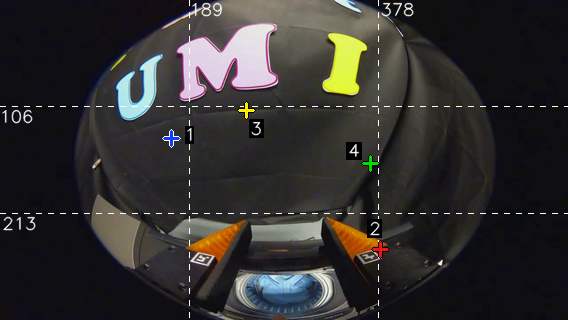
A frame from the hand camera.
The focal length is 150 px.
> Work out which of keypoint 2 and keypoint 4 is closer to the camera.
Keypoint 2, it seems.
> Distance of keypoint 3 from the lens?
Approximately 44.1 centimeters.
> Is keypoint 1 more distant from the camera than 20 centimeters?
yes
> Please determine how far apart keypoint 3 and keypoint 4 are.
I'd say 65.2 centimeters.
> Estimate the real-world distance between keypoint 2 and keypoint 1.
Roughly 68.3 centimeters.
